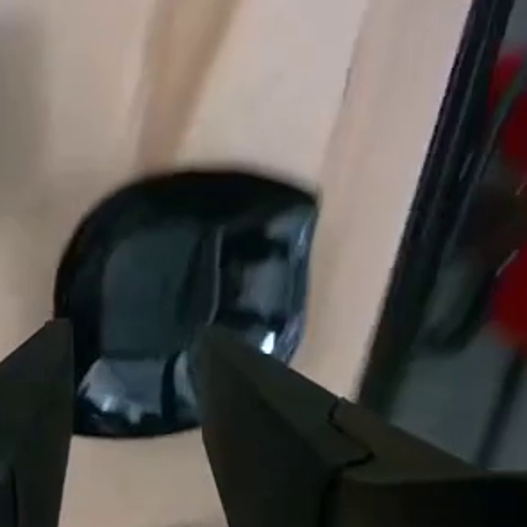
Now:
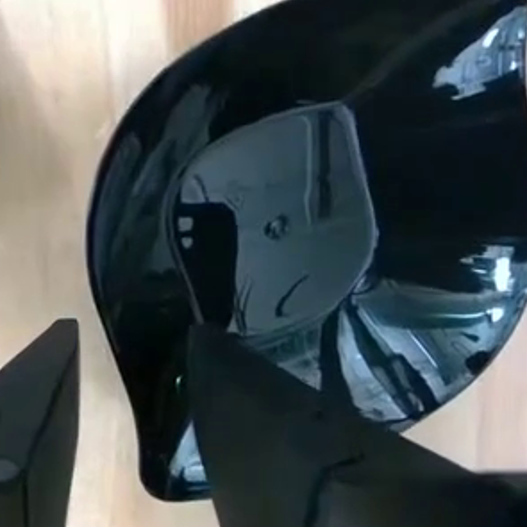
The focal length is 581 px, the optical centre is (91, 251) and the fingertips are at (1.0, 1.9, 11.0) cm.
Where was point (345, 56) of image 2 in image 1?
[227, 209]
